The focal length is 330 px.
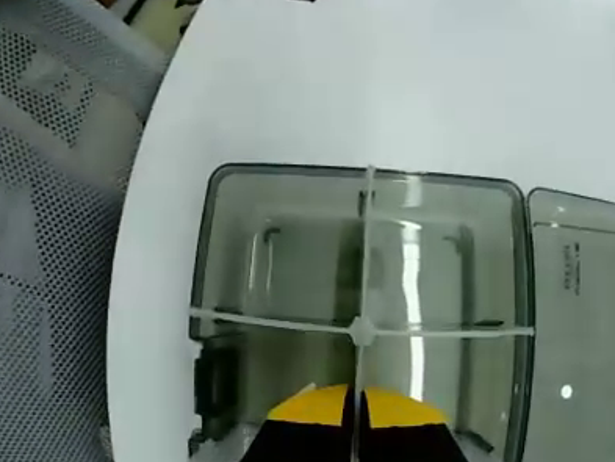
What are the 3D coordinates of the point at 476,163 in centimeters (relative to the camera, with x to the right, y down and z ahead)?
(8.6, -3.6, 15.2)

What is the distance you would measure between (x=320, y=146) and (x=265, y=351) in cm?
10.2

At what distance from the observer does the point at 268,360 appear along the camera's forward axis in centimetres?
13.9

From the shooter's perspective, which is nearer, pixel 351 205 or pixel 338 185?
pixel 338 185

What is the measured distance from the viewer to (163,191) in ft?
0.558

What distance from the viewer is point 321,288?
14.5cm

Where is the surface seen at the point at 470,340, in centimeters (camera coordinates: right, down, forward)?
(7.2, 4.9, 12.9)

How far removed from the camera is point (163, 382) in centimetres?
14.3

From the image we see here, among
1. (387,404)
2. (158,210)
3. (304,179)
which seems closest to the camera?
(387,404)

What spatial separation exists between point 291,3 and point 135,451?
0.302 meters

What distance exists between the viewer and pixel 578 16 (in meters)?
0.179

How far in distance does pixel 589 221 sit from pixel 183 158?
0.209 m

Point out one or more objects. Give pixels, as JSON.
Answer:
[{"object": "divider", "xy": [366, 251]}]

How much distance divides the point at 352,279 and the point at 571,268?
98 millimetres

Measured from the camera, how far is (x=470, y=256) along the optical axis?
13.8 cm

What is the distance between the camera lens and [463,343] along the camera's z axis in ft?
0.426

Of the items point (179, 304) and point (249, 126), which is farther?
point (249, 126)

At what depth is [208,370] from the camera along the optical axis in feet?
0.347
